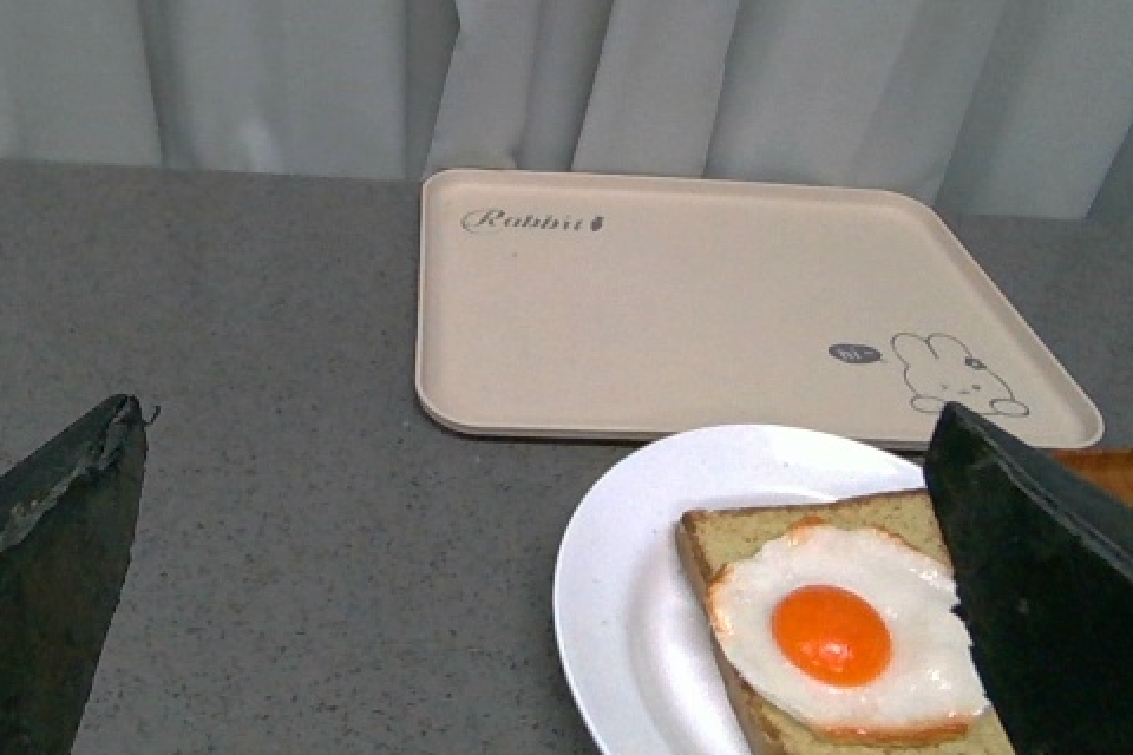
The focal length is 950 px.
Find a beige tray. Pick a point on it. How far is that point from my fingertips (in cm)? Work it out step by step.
Where the fingertips would meet: at (535, 427), depth ≈ 10.2 cm
Beige tray: at (596, 307), depth ≈ 58.8 cm
Ahead = object depth − fingertip depth = 58.8 − 10.2 = 48.6 cm
Right of the fingertips ≈ 8.7 cm
Down from the fingertips ≈ 1.3 cm
Total distance = √(ahead² + right² + down²) = √(48.6² + 8.7² + 1.3²) = 49.4 cm
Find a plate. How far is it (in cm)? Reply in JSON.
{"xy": [633, 633], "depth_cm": 37.7}
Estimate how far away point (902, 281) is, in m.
0.636
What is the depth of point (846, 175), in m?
0.709
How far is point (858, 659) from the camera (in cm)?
34.3
